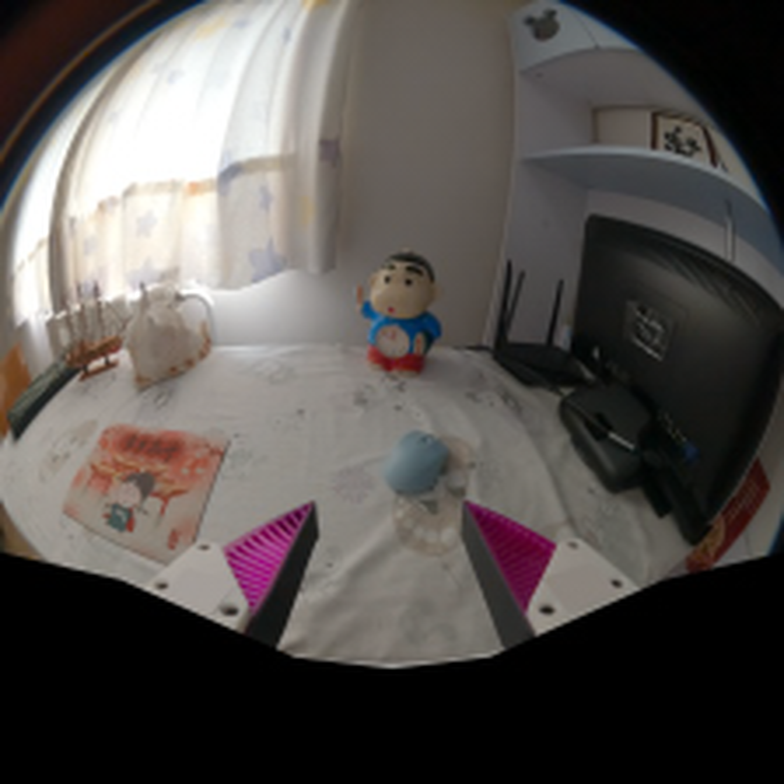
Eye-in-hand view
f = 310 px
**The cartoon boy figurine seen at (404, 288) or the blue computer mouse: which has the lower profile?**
the blue computer mouse

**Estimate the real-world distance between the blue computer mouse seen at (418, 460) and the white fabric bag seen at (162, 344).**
19.6 inches

